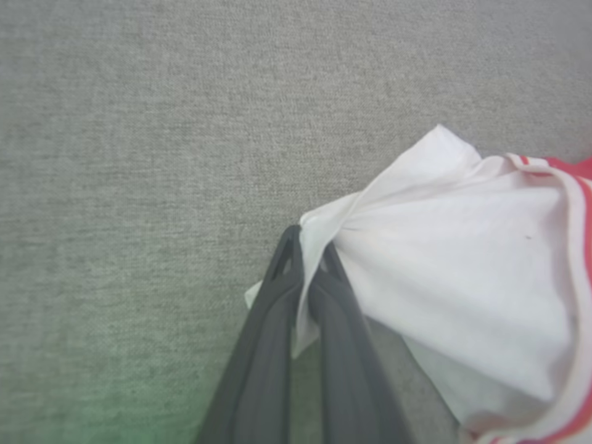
Q: Estimate how far from the lens the point at (213, 284) is. Report lengths in centimeters. Roughly is fine. Just the number.
A: 10
Q: Say the depth of the point at (192, 68). Report lengths in centimeters. Roughly is fine. Just the number.
A: 13
Q: In this picture, how far from the camera is the point at (224, 156) in centimeters? Roughly is fine. Just the number.
A: 11
